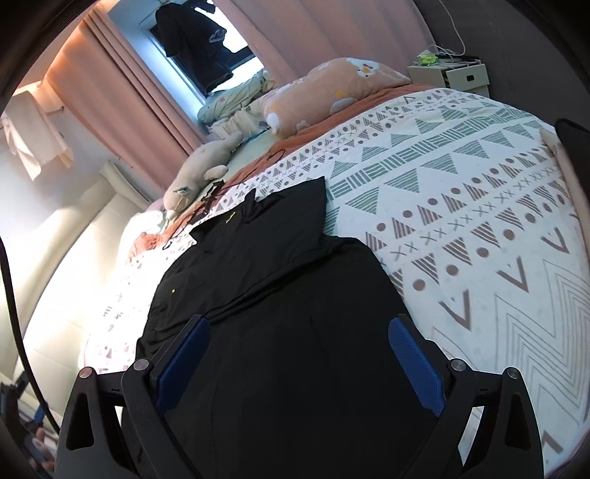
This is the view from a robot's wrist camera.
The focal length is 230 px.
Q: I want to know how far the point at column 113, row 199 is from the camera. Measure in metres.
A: 1.213 metres.
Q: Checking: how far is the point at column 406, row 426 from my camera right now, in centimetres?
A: 12.8 centimetres.
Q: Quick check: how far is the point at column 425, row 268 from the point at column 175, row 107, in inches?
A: 63.2 inches.
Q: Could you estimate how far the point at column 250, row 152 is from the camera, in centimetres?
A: 105.3 centimetres.
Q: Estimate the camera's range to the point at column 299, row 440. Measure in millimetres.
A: 161 millimetres.
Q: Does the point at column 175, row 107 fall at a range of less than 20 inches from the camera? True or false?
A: False.
